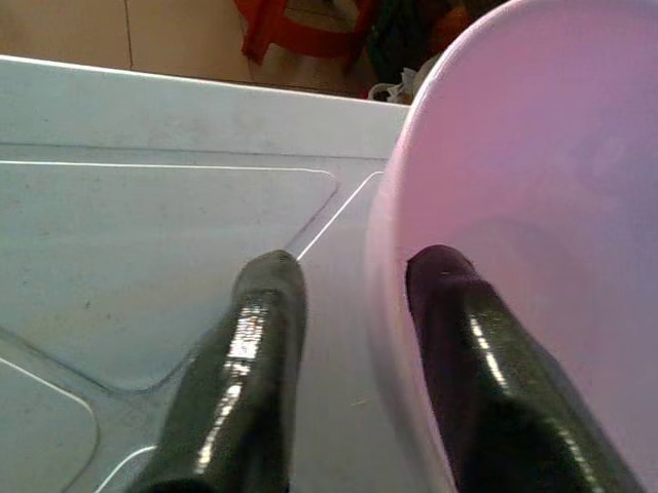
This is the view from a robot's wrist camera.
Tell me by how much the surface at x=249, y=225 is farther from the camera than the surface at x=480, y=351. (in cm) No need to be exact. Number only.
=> 5
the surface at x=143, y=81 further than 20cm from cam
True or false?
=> false
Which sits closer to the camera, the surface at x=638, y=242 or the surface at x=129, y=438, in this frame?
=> surface at x=129, y=438
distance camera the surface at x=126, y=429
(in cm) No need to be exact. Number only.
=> 8
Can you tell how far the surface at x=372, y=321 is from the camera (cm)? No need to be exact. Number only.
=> 9
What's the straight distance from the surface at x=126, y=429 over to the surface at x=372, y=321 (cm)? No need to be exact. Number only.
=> 5
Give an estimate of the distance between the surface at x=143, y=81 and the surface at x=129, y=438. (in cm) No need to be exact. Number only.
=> 9
